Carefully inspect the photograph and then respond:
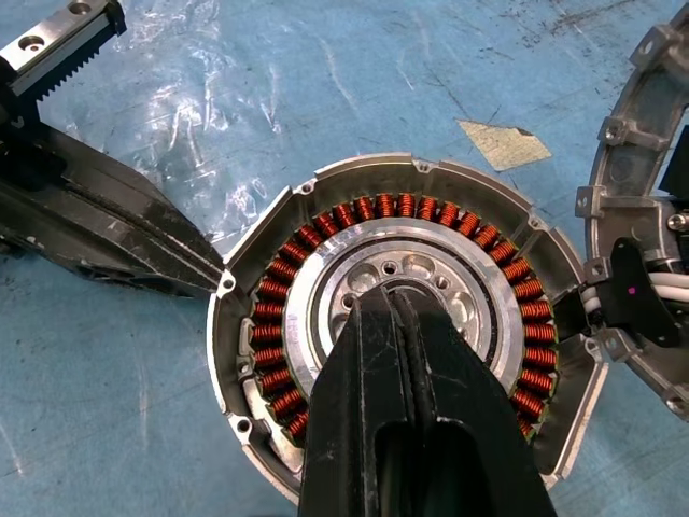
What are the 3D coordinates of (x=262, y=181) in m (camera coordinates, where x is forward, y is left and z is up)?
(0.161, 0.030, 0.030)

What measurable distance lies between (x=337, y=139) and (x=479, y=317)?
0.314 feet

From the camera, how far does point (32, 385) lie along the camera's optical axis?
0.13 metres

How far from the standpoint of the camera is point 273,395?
106mm

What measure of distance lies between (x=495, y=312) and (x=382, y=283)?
0.03 m

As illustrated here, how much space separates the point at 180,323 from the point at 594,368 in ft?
0.39

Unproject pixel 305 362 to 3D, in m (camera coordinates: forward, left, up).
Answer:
(0.106, 0.009, -0.026)

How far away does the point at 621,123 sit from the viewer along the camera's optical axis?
0.320 ft

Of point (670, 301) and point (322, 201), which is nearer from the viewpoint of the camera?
point (670, 301)

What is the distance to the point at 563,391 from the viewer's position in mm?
104

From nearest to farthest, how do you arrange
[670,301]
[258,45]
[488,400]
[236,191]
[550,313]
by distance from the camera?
[488,400] → [670,301] → [550,313] → [236,191] → [258,45]

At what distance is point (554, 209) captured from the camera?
0.509 ft

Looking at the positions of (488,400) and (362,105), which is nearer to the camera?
(488,400)

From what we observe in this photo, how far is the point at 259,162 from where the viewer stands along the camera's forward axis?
166mm

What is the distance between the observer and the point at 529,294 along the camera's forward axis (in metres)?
0.11

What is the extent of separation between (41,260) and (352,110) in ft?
0.43

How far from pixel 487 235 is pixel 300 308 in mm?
57

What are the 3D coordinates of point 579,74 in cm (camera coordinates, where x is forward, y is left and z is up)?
(18.5, -10.5, 8.2)

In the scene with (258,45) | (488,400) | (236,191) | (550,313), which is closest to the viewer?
(488,400)

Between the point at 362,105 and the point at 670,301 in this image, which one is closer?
the point at 670,301

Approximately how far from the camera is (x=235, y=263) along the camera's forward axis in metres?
0.11

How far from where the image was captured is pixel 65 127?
17.4cm

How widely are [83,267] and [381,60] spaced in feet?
0.48
